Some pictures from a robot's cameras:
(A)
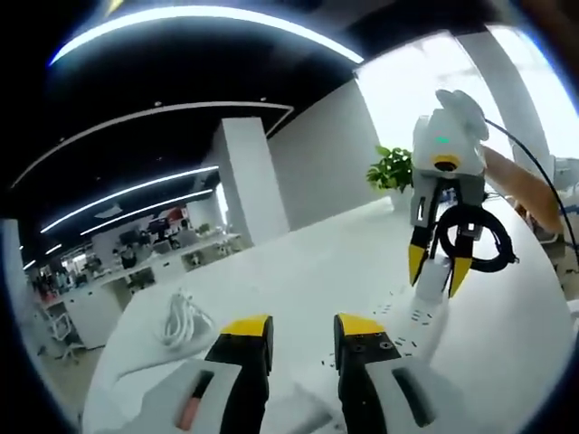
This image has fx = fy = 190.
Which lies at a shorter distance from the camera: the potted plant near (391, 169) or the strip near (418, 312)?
the strip
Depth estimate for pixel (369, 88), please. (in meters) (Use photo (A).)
1.92 m
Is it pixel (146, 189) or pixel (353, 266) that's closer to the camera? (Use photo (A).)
pixel (353, 266)
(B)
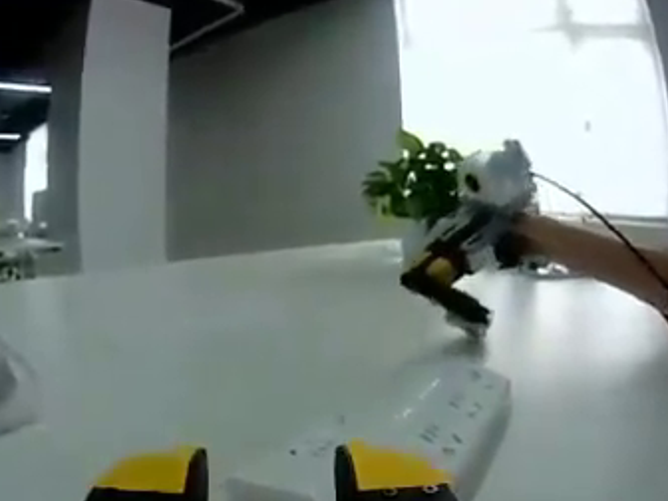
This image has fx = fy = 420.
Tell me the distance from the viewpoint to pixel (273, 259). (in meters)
1.21 m
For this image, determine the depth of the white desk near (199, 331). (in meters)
0.47 m
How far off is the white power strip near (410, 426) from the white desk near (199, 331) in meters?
0.33 m
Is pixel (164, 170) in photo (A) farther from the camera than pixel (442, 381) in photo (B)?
yes
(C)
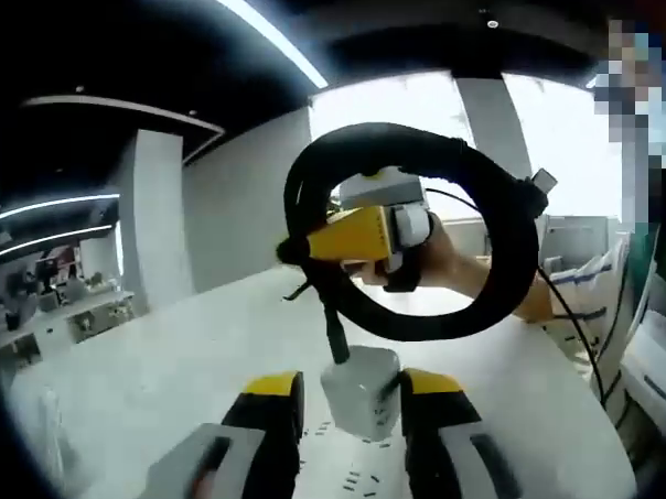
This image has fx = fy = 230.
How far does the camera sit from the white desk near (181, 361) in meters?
0.31 m
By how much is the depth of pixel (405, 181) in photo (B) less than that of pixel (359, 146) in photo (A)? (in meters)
1.25 m
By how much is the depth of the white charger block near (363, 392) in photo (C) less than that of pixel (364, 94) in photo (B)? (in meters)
2.55 m
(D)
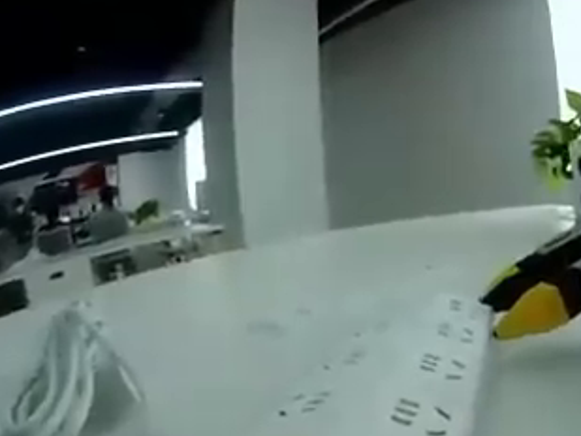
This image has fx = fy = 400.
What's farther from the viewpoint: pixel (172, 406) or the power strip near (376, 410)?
pixel (172, 406)
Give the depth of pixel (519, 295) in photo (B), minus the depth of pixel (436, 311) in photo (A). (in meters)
0.55 m
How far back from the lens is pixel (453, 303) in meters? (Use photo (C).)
0.43 m
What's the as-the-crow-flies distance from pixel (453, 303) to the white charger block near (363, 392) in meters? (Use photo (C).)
0.42 m
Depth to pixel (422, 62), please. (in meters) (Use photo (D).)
2.76 m
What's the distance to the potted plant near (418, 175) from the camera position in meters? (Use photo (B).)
1.09 m
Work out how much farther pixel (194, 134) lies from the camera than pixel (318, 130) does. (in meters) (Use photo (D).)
2.44 m
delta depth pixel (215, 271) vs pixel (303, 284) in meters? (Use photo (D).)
0.19 m
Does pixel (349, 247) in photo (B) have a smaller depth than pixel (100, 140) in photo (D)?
yes
